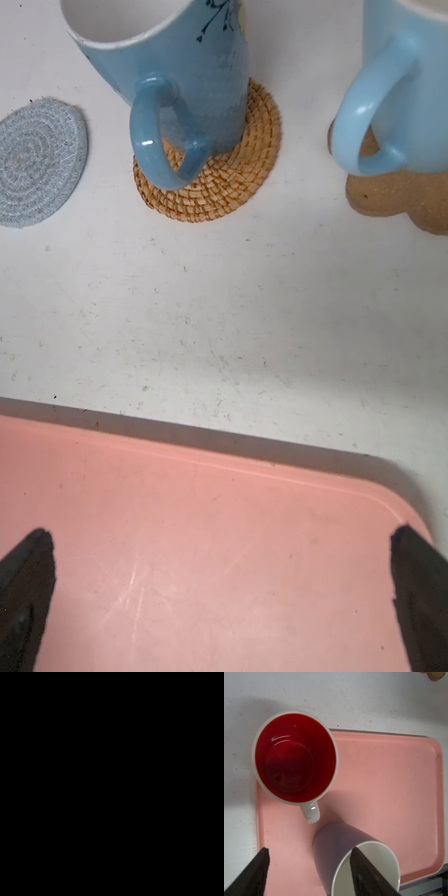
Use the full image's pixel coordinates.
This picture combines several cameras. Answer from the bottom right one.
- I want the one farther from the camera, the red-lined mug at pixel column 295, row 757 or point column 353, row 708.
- Point column 353, row 708.
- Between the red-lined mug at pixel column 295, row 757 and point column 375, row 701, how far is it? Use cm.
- Around 19.4 centimeters.
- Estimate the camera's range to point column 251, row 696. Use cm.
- Around 16.1 centimeters.
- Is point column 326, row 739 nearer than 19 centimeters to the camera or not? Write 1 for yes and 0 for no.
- 1
